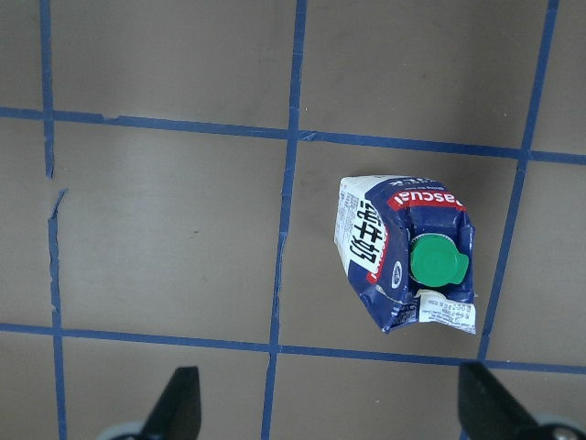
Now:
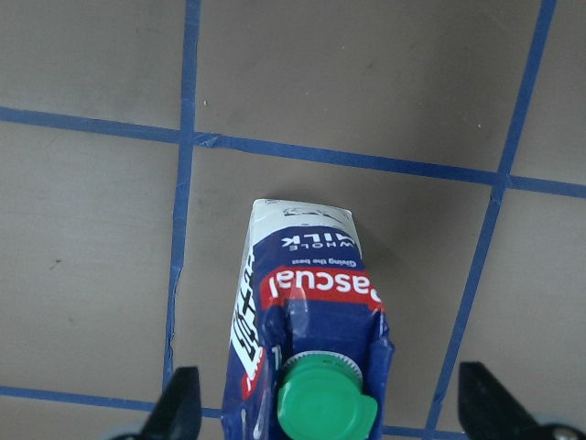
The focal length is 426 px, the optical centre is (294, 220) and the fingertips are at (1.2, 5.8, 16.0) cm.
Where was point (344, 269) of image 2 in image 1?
[438, 191]
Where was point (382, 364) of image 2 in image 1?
[468, 237]
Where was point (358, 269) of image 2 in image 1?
[445, 191]
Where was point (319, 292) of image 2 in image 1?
[426, 202]
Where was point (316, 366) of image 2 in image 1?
[431, 238]
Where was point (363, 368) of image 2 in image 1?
[457, 242]
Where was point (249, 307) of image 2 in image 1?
[366, 232]
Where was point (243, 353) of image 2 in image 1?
[364, 261]
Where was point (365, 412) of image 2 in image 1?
[462, 263]
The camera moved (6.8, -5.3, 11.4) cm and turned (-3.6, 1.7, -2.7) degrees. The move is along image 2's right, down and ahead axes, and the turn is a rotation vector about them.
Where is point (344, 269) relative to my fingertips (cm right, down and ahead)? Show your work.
In image 1: (438, 191)
Lens distortion: small
Corrected for the turn = (438, 191) rotated by (3.6, -1.7, 2.7) degrees = (427, 171)
Shift in y = 171 - 269 = -98 px
Pixels from centre = 171 - 220 = -49 px
Depth = (focal length * move down - pixels from centre * move ahead) / shift = (426 * (-5.3) - (-49) * 11.4) / (-98) = (-2257.8 - (-558.6)) / (-98) = -1699.2 / (-98) = 17.3 cm
Right of the camera = (x - centre x) * depth / focal length = (344 - 294) * 17.3 / 426 = 2.0 cm
Down from the camera = (y - centre y) * depth / focal length = (269 - 220) * 17.3 / 426 = 2.0 cm
From the fingertips = (right, down, depth) - fingertips = (2.0, 2.0, 17.3) - (1.2, 5.8, 16.0) = (0.8, -3.8, 1.3) cm
Between the fingers? no
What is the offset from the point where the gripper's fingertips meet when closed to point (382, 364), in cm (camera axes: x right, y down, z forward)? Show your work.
In image 1: (468, 237)
Lens distortion: small
Corrected for the turn = (468, 237) rotated by (3.6, -1.7, 2.7) degrees = (453, 218)
Shift in y = 218 - 364 = -146 px
Pixels from centre = 218 - 220 = -2 px
Depth = (focal length * move down - pixels from centre * move ahead) / shift = (426 * (-5.3) - (-2) * 11.4) / (-146) = (-2257.8 - (-22.8)) / (-146) = -2235 / (-146) = 15.3 cm
Right of the camera = (x - centre x) * depth / focal length = (382 - 294) * 15.3 / 426 = 3.2 cm
Down from the camera = (y - centre y) * depth / focal length = (364 - 220) * 15.3 / 426 = 5.2 cm
From the fingertips = (right, down, depth) - fingertips = (3.2, 5.2, 15.3) - (1.2, 5.8, 16.0) = (2.0, -0.6, -0.7) cm
Between the fingers? yes
